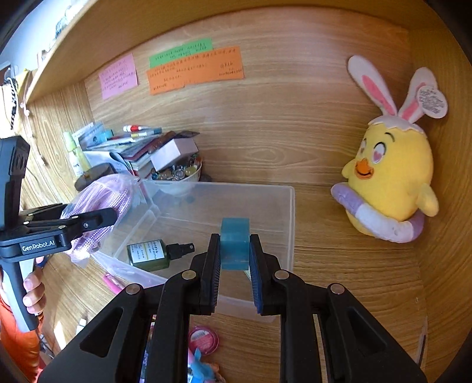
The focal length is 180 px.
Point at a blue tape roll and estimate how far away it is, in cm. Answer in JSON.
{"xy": [235, 229], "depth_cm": 11.8}
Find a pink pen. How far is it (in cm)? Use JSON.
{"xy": [110, 281], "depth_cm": 21.3}
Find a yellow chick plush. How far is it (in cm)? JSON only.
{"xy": [389, 176], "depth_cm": 15.7}
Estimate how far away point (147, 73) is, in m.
0.298
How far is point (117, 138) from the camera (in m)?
0.336
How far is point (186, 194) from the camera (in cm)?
29.2
